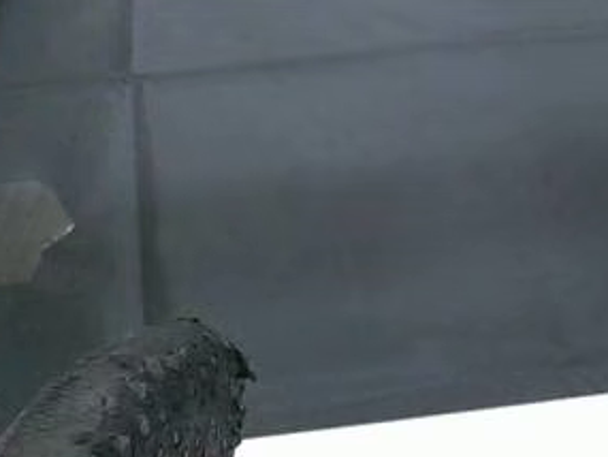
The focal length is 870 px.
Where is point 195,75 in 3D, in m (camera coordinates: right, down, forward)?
(-0.047, -0.067, 0.396)

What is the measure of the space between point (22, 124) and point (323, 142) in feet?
0.41

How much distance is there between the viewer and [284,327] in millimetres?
270

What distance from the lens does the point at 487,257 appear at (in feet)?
0.94

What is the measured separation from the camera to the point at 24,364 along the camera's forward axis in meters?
0.27

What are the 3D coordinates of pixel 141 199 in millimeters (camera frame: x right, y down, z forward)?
(-58, -10, 329)

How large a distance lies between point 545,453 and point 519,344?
7.6 cm

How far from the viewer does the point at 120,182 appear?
339 millimetres

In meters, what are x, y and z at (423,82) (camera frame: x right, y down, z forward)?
(0.053, -0.064, 0.380)

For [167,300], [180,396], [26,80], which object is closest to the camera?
[180,396]

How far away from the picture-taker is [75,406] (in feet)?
0.25

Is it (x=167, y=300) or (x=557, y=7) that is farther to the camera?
(x=557, y=7)

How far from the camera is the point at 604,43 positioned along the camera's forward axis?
399 mm

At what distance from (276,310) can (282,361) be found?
0.073 ft

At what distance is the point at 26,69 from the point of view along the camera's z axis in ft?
1.34

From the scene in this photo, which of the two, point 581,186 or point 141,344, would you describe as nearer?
point 141,344

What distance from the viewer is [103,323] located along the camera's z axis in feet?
0.92

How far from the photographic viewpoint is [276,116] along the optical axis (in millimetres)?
367

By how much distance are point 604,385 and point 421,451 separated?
0.269 feet

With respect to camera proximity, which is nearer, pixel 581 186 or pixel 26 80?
pixel 581 186

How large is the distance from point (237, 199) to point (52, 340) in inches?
3.32

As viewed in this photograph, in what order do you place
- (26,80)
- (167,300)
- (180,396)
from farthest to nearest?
(26,80) → (167,300) → (180,396)

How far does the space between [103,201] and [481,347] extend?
0.500 ft
